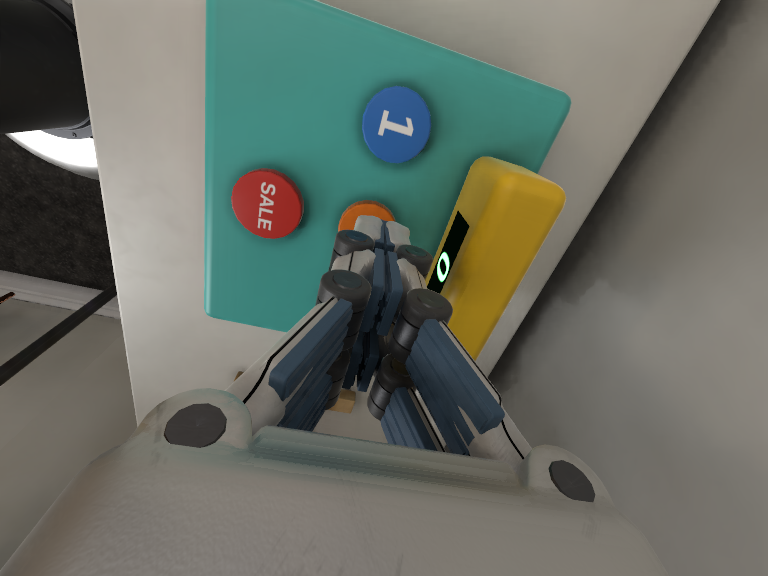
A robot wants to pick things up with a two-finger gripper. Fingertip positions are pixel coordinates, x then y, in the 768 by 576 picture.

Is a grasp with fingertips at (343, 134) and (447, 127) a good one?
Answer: Yes

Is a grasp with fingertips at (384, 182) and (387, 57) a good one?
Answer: Yes

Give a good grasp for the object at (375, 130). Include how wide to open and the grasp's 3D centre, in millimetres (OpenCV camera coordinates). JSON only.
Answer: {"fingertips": [[353, 160], [442, 87]], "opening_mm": 58, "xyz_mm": [6, -86, 172]}

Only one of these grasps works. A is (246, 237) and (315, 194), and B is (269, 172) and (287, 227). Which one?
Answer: A

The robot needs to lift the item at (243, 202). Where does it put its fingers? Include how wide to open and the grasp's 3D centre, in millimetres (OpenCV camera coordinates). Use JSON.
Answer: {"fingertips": [[225, 161], [309, 239]], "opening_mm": 62, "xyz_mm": [-67, -50, 192]}

